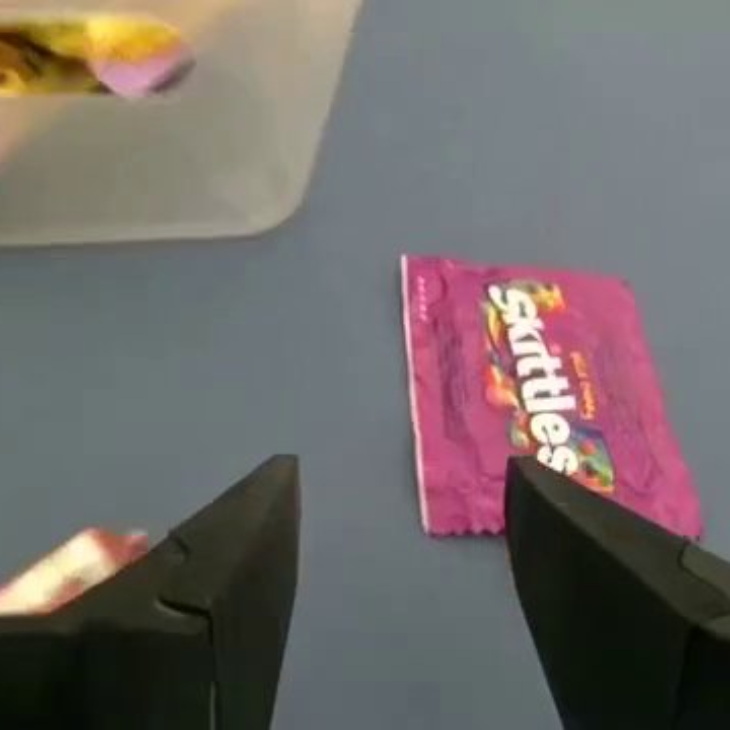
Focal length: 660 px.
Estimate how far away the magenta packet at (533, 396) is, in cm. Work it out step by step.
Actual size ≈ 7.1 cm
Opposite edges: (410, 395), (661, 399)
Size in the image = √((661 − 410)² + (399 − 395)²) = 251 px
Distance = focal length × actual size ÷ size in the image = 660 × 7.1 ÷ 251 = 18.7 cm
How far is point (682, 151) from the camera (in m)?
0.244
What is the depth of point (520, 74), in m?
0.256
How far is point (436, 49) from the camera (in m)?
0.256
